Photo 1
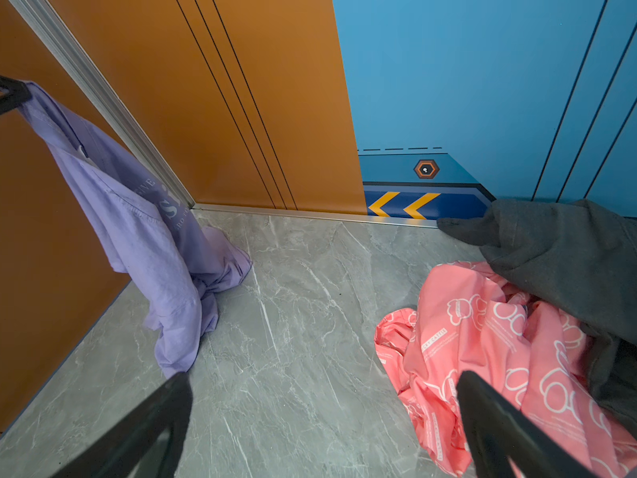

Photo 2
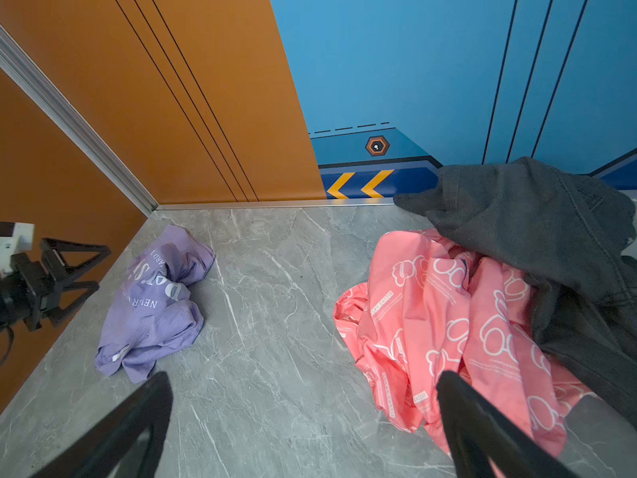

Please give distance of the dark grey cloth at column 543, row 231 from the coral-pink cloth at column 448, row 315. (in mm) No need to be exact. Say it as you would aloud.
One hundred fifty millimetres.
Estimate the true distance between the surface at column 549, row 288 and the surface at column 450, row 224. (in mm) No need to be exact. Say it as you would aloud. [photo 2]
One hundred fourteen millimetres.
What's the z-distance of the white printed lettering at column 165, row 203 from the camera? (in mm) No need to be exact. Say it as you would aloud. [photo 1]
Four hundred sixty-two millimetres.
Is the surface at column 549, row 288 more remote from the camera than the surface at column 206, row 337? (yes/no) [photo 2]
No.
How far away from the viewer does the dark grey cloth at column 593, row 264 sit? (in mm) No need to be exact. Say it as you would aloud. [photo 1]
Three hundred two millimetres.
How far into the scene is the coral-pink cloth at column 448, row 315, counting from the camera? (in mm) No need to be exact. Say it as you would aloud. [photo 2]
Two hundred seventy millimetres.
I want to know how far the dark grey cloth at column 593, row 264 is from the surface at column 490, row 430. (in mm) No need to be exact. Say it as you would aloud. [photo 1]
Three hundred fifty millimetres.
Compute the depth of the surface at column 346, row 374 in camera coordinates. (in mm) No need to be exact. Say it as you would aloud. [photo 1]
Four hundred thirty-three millimetres.
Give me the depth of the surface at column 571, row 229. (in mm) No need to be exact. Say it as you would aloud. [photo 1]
Three hundred twenty-eight millimetres.
